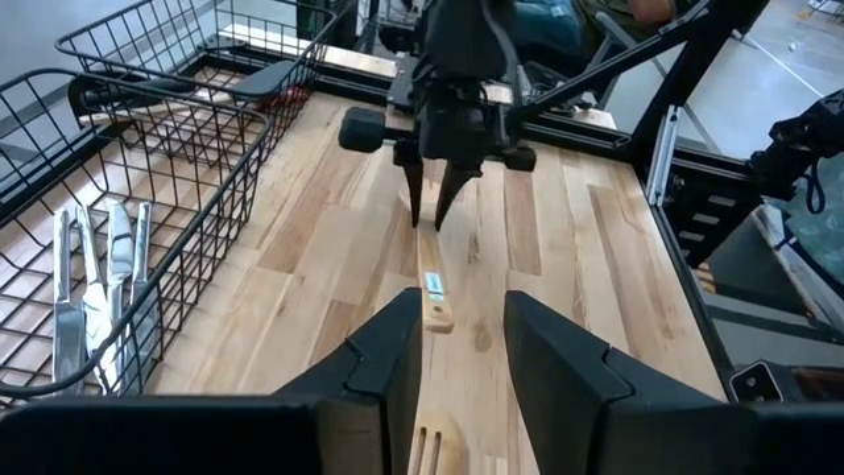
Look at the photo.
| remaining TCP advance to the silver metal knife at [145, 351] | 19.4 centimetres |
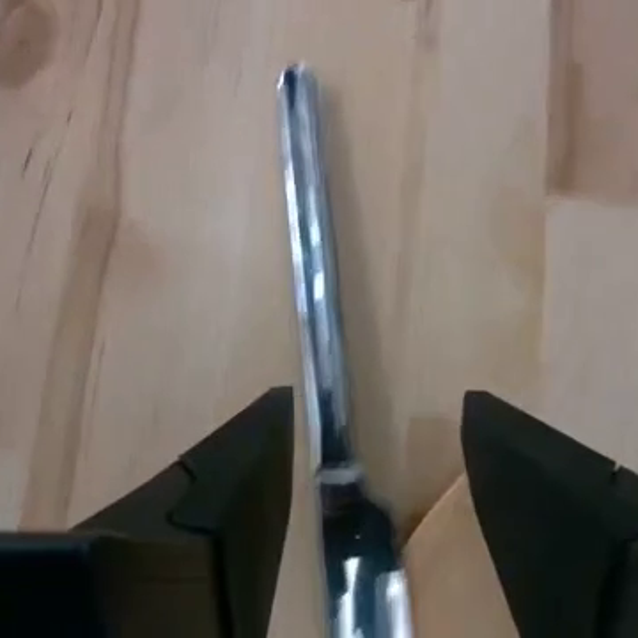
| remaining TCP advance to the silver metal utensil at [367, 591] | 1.3 centimetres |
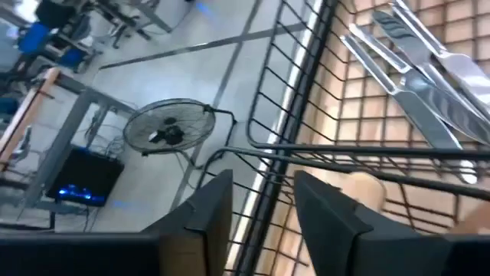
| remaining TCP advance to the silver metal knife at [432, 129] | 12.6 centimetres |
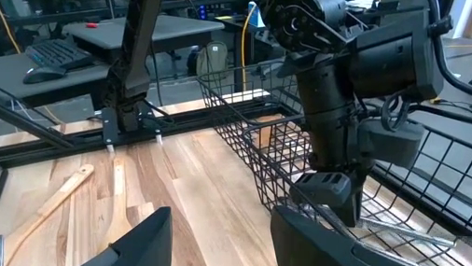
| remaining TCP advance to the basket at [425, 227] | 25.4 centimetres |
